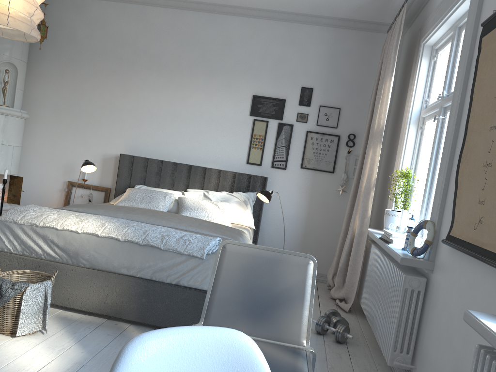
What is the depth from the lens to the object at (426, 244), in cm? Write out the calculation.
Opposite edges: (427, 219), (415, 257)
Actual span parallel to the image plane ~ 23.0 cm
Span in the image = sqrt((427 - 415)**2 + (257 - 219)**2) = 40 px
Focal length ~ 430 px
Distance from the camera = focal length * actual span / span in the image = 430 * 23.0 / 40 = 247.2 cm
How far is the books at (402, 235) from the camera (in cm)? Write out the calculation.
Opposite edges: (382, 233), (427, 234)
Actual span parallel to the image plane ~ 31.7 cm
Span in the image = sqrt((427 - 382)**2 + (234 - 233)**2) = 45 px
Distance from the camera = focal length * actual span / span in the image = 430 * 31.7 / 45 = 302.9 cm
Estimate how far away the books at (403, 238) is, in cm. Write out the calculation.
Opposite edges: (382, 235), (423, 237)
Actual span parallel to the image plane ~ 28.9 cm
Span in the image = sqrt((423 - 382)**2 + (237 - 235)**2) = 41 px
Distance from the camera = focal length * actual span / span in the image = 430 * 28.9 / 41 = 303.1 cm
